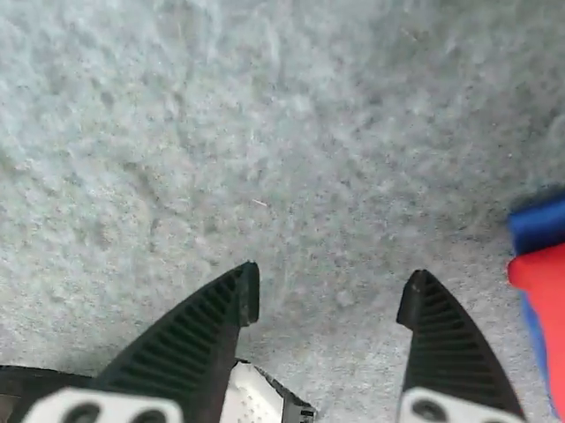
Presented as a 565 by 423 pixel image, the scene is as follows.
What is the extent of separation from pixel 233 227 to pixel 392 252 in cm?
7.9

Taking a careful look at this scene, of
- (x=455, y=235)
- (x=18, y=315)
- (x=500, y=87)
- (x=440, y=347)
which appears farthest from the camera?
(x=18, y=315)

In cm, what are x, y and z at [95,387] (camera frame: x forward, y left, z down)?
(7.7, 3.8, 3.4)

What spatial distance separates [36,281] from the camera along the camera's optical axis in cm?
23.3

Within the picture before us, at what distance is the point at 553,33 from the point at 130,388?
0.16 metres

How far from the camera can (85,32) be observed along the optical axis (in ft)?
0.48

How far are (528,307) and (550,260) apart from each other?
0.183 feet

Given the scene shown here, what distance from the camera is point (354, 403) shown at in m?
0.28

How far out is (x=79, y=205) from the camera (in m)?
0.20

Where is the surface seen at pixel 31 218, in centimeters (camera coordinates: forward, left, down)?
(20.4, 13.2, 0.3)

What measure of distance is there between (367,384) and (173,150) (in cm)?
19.8

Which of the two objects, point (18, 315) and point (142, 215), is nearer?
point (142, 215)

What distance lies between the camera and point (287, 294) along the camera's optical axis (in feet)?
0.72

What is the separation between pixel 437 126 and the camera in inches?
6.13

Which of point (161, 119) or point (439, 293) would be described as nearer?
point (439, 293)

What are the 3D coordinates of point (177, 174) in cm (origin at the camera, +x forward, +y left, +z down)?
(18.1, 5.1, -1.7)

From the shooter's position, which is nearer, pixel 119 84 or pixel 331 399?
pixel 119 84

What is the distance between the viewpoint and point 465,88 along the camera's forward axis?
14.6cm

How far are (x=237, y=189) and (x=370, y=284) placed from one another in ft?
0.28

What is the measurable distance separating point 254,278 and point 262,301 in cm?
10.0

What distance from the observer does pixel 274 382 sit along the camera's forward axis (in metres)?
0.27

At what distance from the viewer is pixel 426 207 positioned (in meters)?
0.18

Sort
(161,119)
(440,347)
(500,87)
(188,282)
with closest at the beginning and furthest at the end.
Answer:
(440,347) → (500,87) → (161,119) → (188,282)
